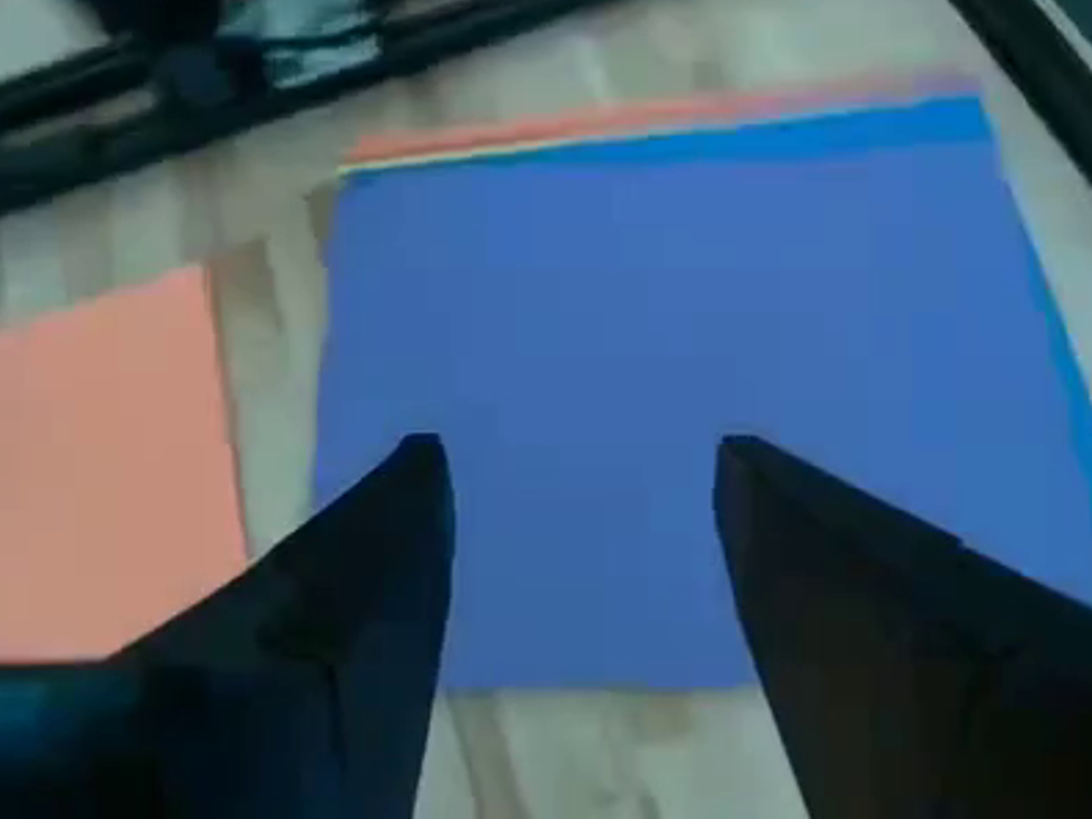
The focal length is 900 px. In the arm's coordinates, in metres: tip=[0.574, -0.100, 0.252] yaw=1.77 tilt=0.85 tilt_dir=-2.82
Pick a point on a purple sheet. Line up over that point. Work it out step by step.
Purple sheet: pixel (621, 299)
Where the gripper would land: (642, 688)
Offset right in the picture ≈ 0.002 m
Offset up in the picture ≈ 0.158 m
Picture right, in the arm's axes = (cos(yaw), sin(yaw)) = (cos(1.77), sin(1.77)) = (-0.198, 0.980)
Picture up, in the arm's axes = (-sin(yaw), cos(yaw)) = (-0.980, -0.198)
Move = offset right × picture right + offset up × picture up = 0.002 × (-0.198, 0.980) + 0.158 × (-0.980, -0.198) = (-0.155, -0.029) m
Goal = tip + move = (0.574, -0.100) + (-0.155, -0.029) = (0.419, -0.129) m
Distance to move = √((-0.155)² + (-0.029)²) = 0.158 m
Lined up before the move (within 0.02 m)? 0.158 ≥ 0.02, so no
